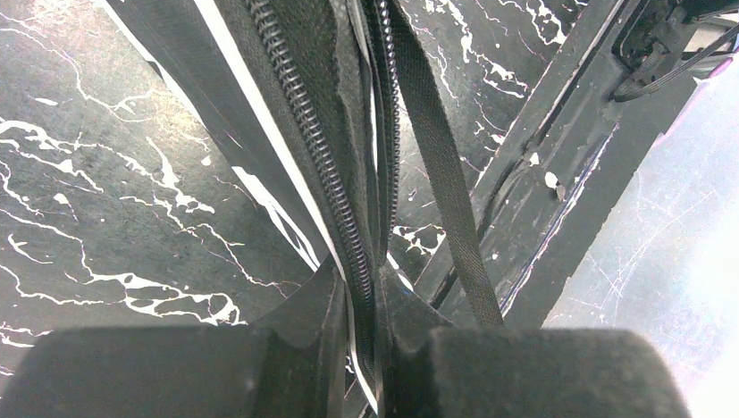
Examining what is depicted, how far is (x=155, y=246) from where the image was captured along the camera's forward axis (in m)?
0.264

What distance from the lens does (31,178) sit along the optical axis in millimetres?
234

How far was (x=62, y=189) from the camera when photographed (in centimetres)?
24.1

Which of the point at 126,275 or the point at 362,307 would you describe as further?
the point at 126,275

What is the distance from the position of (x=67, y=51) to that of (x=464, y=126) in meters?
0.280

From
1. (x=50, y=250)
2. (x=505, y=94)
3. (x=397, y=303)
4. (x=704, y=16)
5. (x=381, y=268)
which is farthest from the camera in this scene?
(x=704, y=16)

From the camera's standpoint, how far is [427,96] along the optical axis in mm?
111

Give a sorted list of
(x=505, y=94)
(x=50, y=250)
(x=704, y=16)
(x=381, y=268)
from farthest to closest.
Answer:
(x=704, y=16)
(x=505, y=94)
(x=50, y=250)
(x=381, y=268)

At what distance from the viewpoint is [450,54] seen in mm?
310

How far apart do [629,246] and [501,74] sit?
249 millimetres

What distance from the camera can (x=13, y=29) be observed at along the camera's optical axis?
0.718 feet

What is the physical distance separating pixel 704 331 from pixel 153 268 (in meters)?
0.636

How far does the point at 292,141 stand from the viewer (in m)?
0.083

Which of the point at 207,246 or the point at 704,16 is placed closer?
the point at 207,246

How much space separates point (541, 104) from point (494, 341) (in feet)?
1.198

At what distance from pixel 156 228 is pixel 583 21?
0.392 meters

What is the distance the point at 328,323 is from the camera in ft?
0.258

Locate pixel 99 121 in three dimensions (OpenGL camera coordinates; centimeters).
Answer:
(-17.0, 5.5, -24.1)

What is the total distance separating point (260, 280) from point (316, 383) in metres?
0.256

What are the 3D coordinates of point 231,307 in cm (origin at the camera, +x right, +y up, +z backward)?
(-10.4, -7.5, -29.0)

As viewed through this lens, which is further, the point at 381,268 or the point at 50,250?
the point at 50,250

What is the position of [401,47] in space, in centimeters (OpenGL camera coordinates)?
(0.8, 4.2, -10.1)

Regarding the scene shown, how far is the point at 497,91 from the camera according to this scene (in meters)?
0.331
